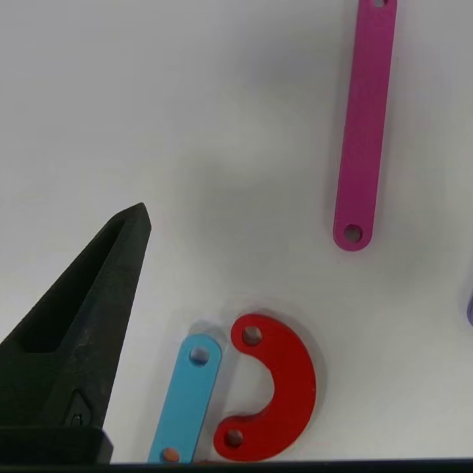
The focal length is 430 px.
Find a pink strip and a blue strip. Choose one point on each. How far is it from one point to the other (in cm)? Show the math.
Pink strip: pixel (360, 184), depth ≈ 20.3 cm
Blue strip: pixel (188, 393), depth ≈ 20.0 cm
Gap in the image plane ≈ 12.8 cm
Depth gap = 20.3 - 20.0 = 0.3 cm
Total distance = sqrt(gap in the image plane^2 + depth gap^2) = sqrt(12.8^2 + 0.3^2) = 12.8 cm
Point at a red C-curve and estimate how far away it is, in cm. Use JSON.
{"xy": [270, 429], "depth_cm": 20.2}
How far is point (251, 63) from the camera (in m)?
0.22
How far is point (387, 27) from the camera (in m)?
0.20
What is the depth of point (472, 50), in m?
0.21
